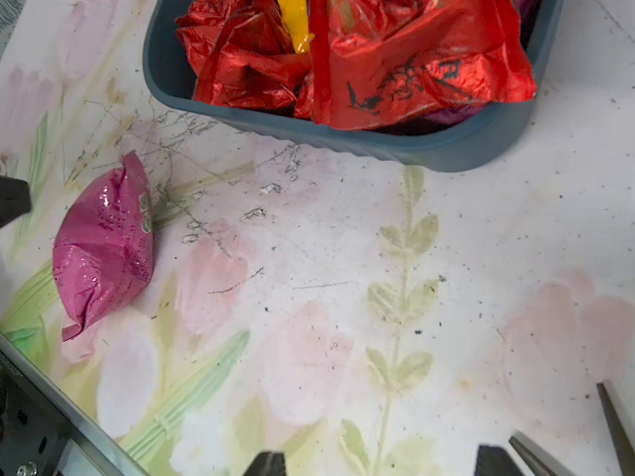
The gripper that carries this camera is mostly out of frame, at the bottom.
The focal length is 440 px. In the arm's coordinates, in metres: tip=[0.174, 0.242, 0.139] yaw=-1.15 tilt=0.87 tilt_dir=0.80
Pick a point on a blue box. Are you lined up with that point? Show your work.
Blue box: pixel (474, 136)
Going straight down, the gripper lands at: (488, 423)
Error right in the image ~ 0.015 m (measured in the arm's xy plane; from this camera angle, the point appears left of the landing spot)
Error up in the image ~ 0.106 m
Image right, in the arm's axes = (cos(yaw), sin(yaw)) = (cos(-1.15), sin(-1.15)) = (0.408, -0.913)
Image up, in the arm's axes = (-sin(yaw), cos(yaw)) = (0.913, 0.408)
Move = error right * image right + error up * image up = 0.015 * (0.408, -0.913) + 0.106 * (0.913, 0.408) = (0.103, 0.030) m
Target = tip + move = (0.174, 0.242) + (0.103, 0.030) = (0.277, 0.272) m
Distance to move = sqrt(0.103**2 + 0.030**2) = 0.107 m
Lined up (within 0.02 m)? 0.107 >= 0.02, so no
